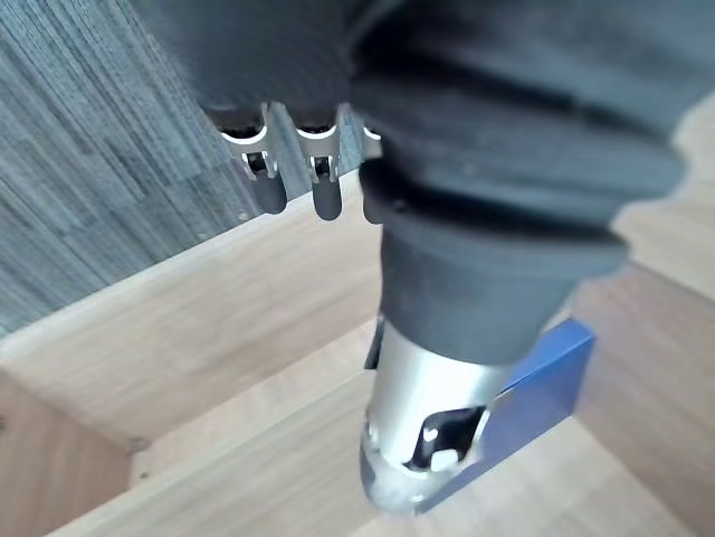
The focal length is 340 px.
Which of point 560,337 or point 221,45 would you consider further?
point 560,337

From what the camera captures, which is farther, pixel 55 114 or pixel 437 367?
pixel 55 114

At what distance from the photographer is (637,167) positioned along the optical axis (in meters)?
0.05

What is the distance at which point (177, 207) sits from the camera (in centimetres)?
60.7

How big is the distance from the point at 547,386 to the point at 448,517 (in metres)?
0.26

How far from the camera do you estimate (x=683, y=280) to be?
0.31 meters

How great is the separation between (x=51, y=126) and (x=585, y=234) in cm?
69.0

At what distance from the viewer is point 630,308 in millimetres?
374

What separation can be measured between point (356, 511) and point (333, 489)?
0.305 ft

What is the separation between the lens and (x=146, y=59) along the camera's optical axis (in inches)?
19.44

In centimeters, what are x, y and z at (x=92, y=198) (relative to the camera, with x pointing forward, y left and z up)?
(54.9, 44.6, 13.1)

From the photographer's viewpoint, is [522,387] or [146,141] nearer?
[522,387]

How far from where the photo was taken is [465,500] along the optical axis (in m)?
0.53

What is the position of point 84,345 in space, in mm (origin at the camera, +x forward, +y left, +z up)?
(596, 498, -116)

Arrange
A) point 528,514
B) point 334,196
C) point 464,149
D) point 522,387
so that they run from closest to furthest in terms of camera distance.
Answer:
1. point 464,149
2. point 334,196
3. point 522,387
4. point 528,514

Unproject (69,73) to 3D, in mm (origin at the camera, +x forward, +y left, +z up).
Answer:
(465, 414, 286)

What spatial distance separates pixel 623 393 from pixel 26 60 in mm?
906

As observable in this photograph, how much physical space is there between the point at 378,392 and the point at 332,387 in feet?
0.93

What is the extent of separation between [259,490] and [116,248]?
1.627 feet

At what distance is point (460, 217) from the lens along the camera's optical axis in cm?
4.5

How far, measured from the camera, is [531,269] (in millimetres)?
45

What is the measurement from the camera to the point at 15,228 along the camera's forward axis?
0.52 m

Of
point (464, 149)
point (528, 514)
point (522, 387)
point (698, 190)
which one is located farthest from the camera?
point (528, 514)
